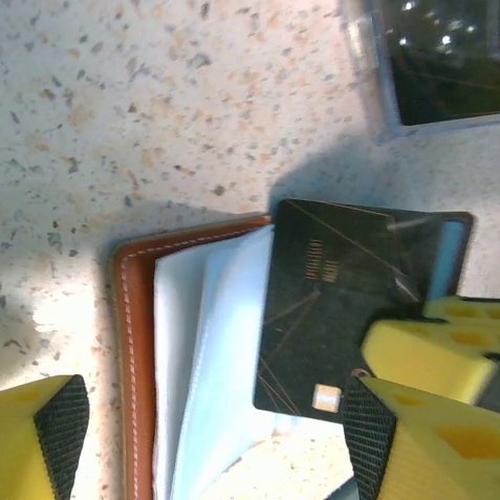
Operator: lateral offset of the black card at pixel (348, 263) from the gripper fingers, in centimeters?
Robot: 4.5 cm to the right
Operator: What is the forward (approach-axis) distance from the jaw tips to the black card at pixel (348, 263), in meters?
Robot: 0.055 m
